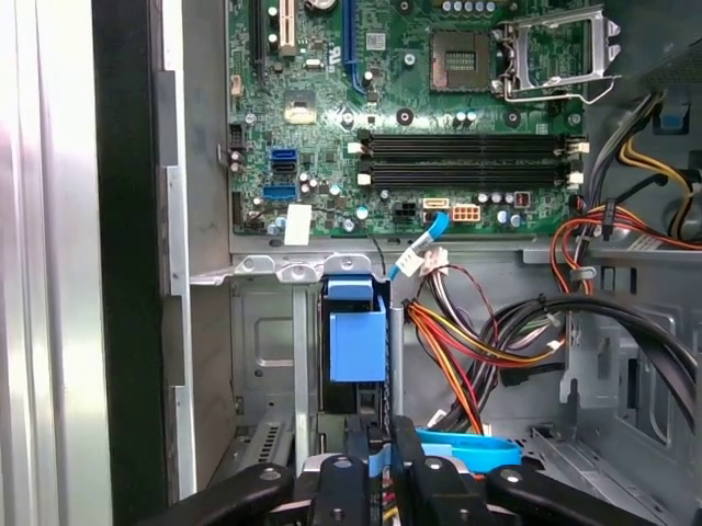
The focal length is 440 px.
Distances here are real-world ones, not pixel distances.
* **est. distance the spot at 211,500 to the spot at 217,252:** 0.203 m
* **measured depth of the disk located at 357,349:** 0.165 m
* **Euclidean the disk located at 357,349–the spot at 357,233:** 0.150 m
